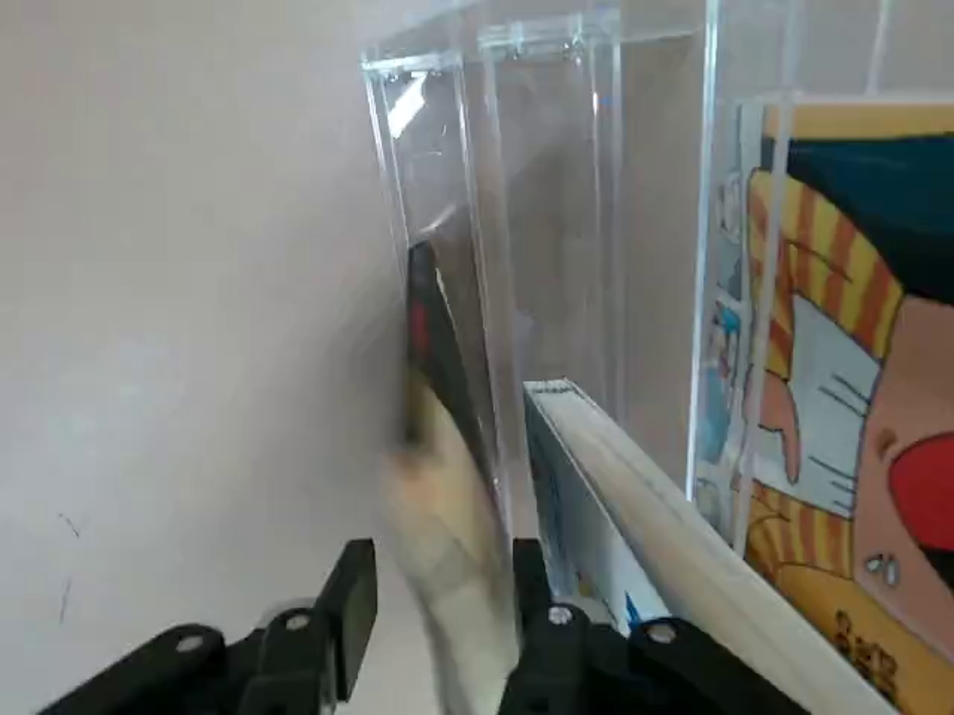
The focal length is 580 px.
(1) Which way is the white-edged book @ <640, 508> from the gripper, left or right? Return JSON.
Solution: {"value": "right"}
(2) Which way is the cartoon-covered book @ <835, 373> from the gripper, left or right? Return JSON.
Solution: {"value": "right"}
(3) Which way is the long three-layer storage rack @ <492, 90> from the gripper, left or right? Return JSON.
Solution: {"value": "right"}
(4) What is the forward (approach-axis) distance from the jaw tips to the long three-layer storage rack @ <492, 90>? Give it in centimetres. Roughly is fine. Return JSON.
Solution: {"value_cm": 15}
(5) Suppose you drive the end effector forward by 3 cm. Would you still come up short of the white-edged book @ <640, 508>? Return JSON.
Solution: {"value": false}
